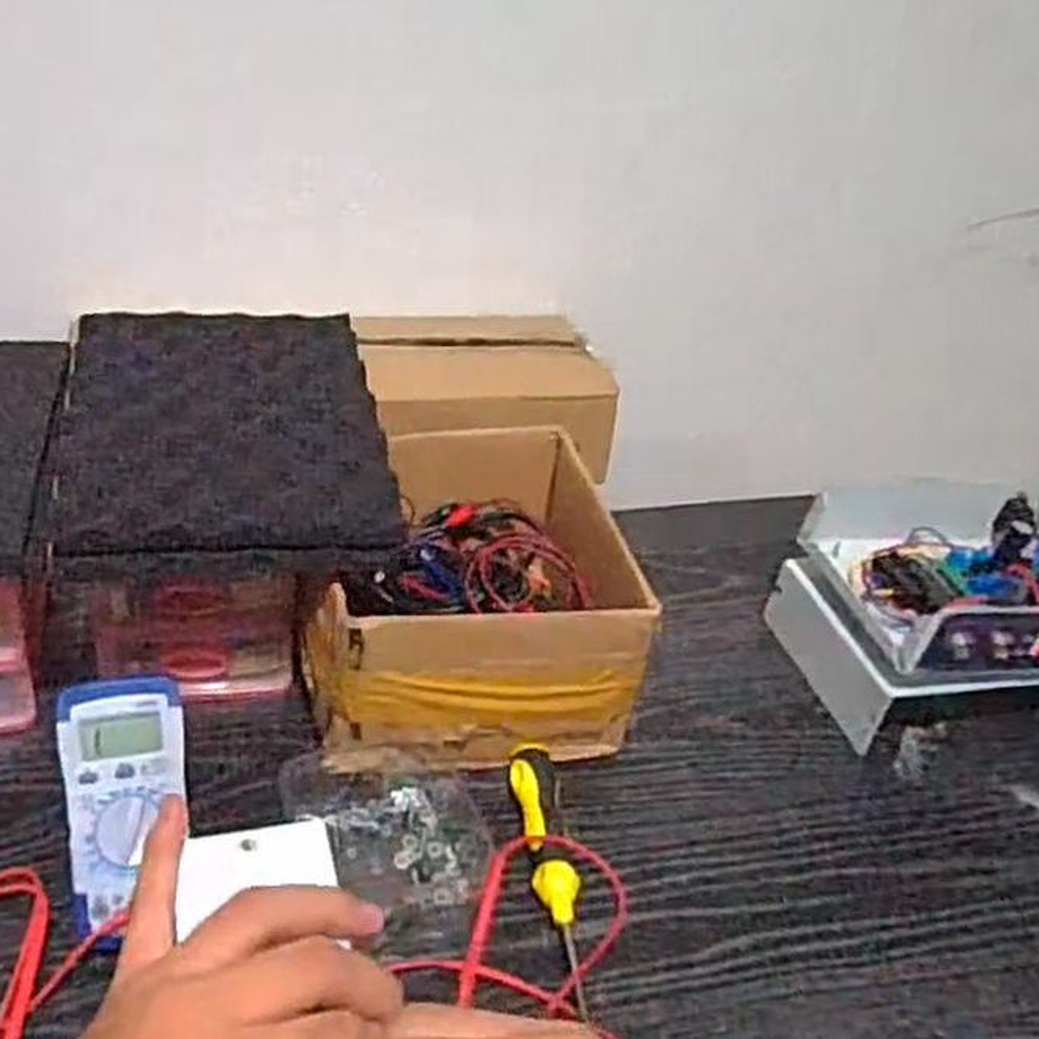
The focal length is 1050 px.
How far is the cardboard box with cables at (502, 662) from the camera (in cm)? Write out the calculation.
Edge pixels: (306, 618), (661, 615)
Real size ≈ 24.3 cm
Apparent size = √((661 − 306)² + (618 − 615)²) = 355 px
Distance from the camera = focal length × real size / apparent size = 1050 × 24.3 / 355 = 71.9 cm
